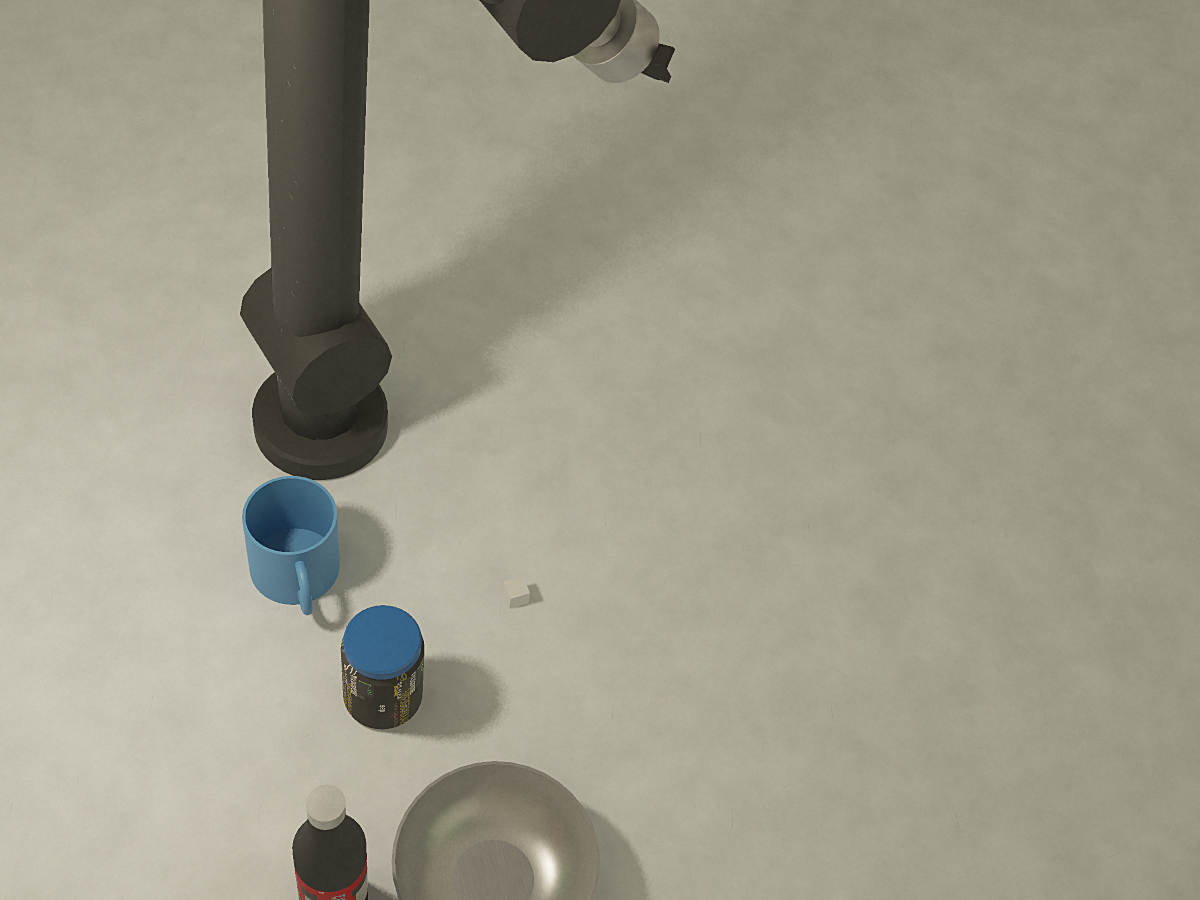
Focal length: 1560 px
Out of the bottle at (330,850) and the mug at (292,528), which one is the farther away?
The mug.

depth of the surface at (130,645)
1.51 metres.

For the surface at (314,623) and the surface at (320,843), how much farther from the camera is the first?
0.31 metres.

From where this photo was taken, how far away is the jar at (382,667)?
1.39 metres.

